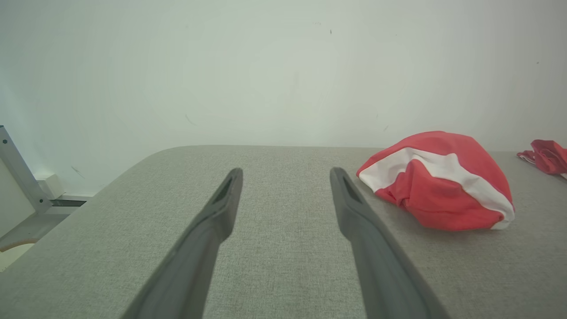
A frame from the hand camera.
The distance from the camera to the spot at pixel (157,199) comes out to 0.328 metres.
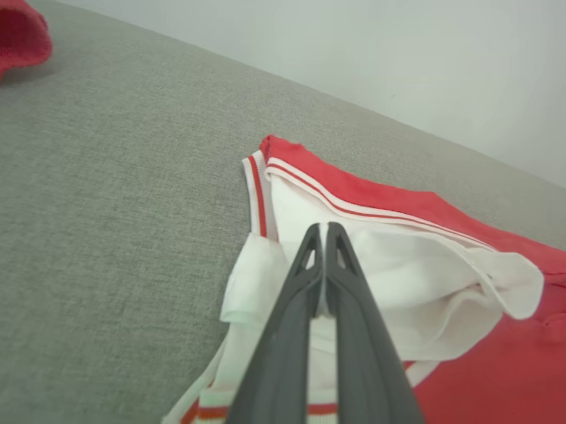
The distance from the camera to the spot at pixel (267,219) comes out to 0.170 metres.
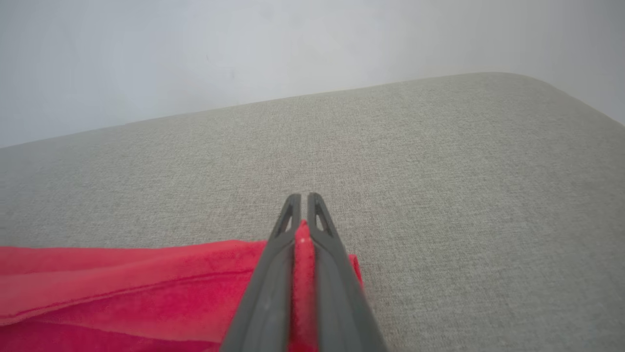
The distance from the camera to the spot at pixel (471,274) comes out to 0.127 metres.
